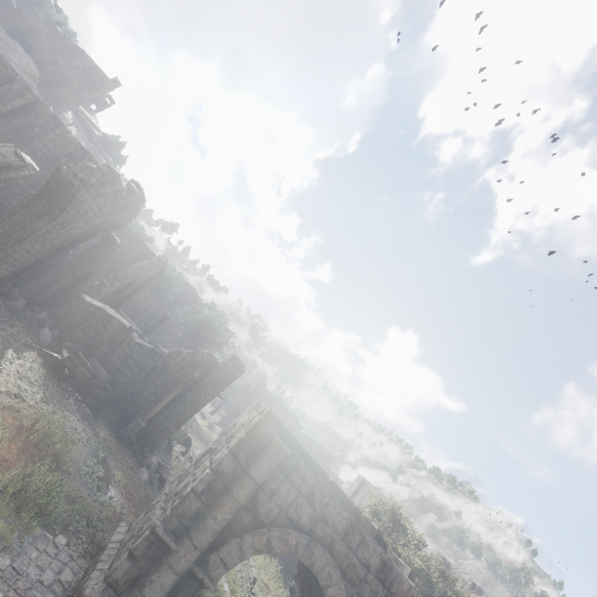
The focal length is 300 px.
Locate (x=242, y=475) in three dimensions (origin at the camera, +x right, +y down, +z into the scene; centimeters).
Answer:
(-153, 479, 809)

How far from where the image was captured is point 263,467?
8.12 metres

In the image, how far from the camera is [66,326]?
16.3 meters

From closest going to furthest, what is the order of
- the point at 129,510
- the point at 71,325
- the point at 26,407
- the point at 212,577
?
the point at 212,577, the point at 26,407, the point at 129,510, the point at 71,325

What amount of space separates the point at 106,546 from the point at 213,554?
325 centimetres

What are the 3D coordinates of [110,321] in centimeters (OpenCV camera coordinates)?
(-1073, 131, 1705)

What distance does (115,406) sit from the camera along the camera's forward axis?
1628 centimetres

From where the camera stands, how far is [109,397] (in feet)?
48.2

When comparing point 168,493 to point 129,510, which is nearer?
point 168,493

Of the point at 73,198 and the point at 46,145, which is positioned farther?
the point at 46,145

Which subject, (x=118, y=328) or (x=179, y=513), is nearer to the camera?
(x=179, y=513)

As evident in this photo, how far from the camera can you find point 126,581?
7.02 metres

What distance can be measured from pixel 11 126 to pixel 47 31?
4221cm

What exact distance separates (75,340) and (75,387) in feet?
12.8

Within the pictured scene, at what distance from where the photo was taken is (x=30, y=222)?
10.6 metres

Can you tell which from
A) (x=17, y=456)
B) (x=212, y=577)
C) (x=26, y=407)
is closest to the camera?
(x=212, y=577)

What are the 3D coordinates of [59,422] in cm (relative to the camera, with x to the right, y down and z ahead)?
(-817, 422, 1020)

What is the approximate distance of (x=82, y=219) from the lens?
12500 millimetres

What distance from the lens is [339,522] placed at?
28.2 feet

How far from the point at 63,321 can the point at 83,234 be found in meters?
5.88

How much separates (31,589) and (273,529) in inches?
208

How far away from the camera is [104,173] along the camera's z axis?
11148mm

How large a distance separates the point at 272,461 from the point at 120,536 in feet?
16.7
